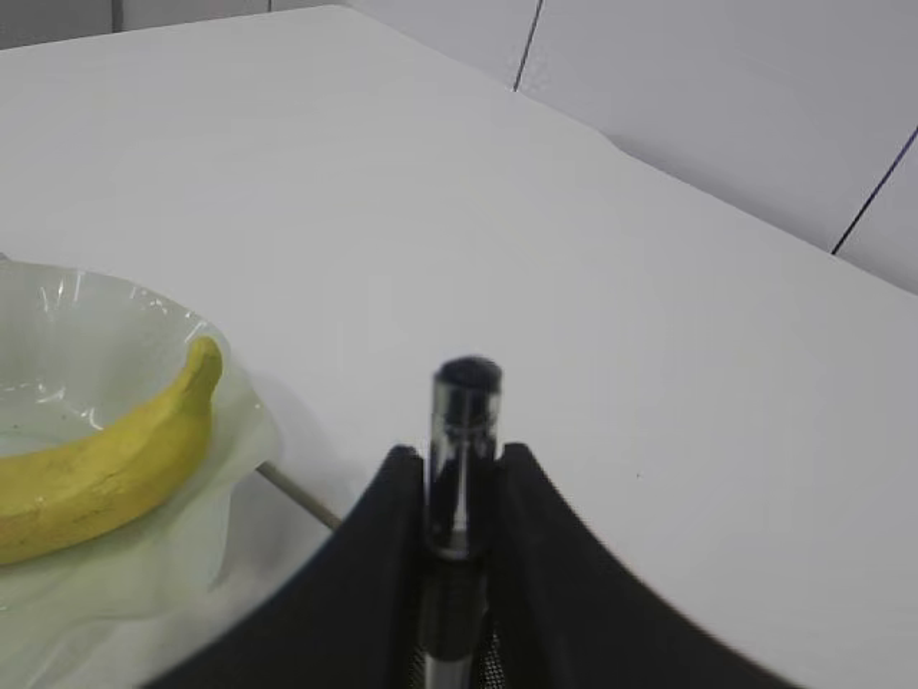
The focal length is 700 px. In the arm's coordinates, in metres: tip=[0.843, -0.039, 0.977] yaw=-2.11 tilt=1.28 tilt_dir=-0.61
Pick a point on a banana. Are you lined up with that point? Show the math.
Banana: pixel (108, 468)
Spot straight below the gripper: (455, 464)
Gap right in the picture ≈ -0.101 m
Gap up in the picture ≈ 0.104 m
Picture right, in the arm's axes = (cos(yaw), sin(yaw)) = (cos(-2.11), sin(-2.11)) = (-0.513, -0.858)
Picture up, in the arm's axes = (-sin(yaw), cos(yaw)) = (0.858, -0.513)
Move = gap right * picture right + gap up * picture up = -0.101 * (-0.513, -0.858) + 0.104 * (0.858, -0.513) = (0.141, 0.033) m
Target = tip + move = (0.843, -0.039) + (0.141, 0.033) = (0.984, -0.006) m
Distance to move = sqrt(0.141^2 + 0.033^2) = 0.145 m
Lined up (within 0.02 m)? 0.145 >= 0.02, so no
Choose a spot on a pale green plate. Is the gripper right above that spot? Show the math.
Pale green plate: pixel (86, 330)
Spot straight below the gripper: (455, 464)
Gap right in the picture ≈ -0.138 m
Gap up in the picture ≈ 0.188 m
Picture right, in the arm's axes = (cos(yaw), sin(yaw)) = (cos(-2.11), sin(-2.11)) = (-0.513, -0.858)
Picture up, in the arm's axes = (-sin(yaw), cos(yaw)) = (0.858, -0.513)
Move = gap right * picture right + gap up * picture up = -0.138 * (-0.513, -0.858) + 0.188 * (0.858, -0.513) = (0.232, 0.022) m
Target = tip + move = (0.843, -0.039) + (0.232, 0.022) = (1.075, -0.017) m
Distance to move = sqrt(0.232^2 + 0.022^2) = 0.233 m
Lined up (within 0.02 m)? 0.233 >= 0.02, so no
